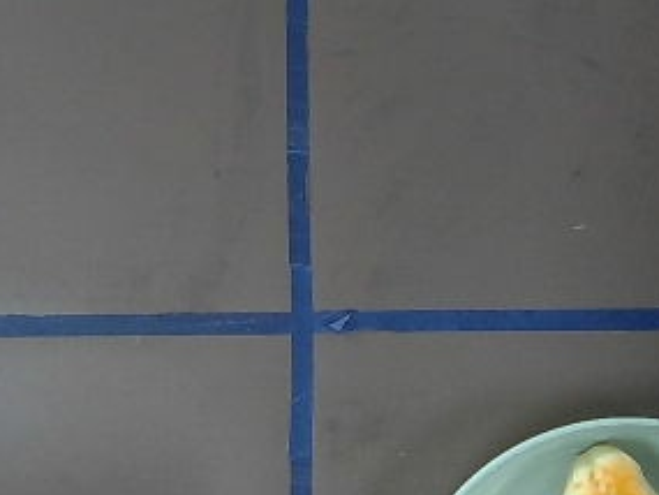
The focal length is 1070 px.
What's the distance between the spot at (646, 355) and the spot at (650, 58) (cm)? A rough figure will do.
Approximately 13 cm.
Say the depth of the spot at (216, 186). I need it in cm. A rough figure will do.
Roughly 48 cm.
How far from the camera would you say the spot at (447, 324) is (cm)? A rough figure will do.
I'd estimate 48 cm.
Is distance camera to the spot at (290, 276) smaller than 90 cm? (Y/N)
Y
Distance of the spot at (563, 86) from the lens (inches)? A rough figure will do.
It's 19 in away.
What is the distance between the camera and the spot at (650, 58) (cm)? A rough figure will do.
Somewhere near 48 cm.
